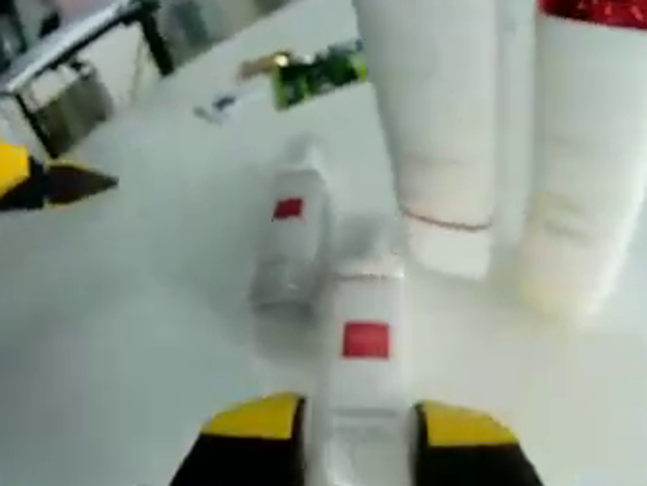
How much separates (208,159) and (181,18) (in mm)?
4188

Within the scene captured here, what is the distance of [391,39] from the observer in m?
0.110

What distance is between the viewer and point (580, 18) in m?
0.068

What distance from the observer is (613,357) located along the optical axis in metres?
0.124

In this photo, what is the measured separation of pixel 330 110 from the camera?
0.313 m

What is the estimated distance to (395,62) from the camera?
116 millimetres

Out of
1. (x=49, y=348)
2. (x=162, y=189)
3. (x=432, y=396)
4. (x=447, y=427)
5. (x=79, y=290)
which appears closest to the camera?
(x=447, y=427)

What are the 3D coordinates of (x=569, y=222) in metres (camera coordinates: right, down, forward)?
(0.074, -0.005, 0.108)

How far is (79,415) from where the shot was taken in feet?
0.561

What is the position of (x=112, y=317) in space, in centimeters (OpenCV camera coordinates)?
(-12.4, 4.5, 21.5)

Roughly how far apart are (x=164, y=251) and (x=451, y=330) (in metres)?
0.176

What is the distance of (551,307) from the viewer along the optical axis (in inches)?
5.61

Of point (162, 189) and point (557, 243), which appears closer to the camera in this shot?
point (557, 243)

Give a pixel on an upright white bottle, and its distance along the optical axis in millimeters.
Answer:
(595, 95), 77 millimeters

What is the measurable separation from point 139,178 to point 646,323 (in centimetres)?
36.2

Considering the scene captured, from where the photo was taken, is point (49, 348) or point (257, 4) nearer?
point (49, 348)

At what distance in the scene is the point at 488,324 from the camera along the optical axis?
0.153 metres

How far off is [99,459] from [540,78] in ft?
0.743
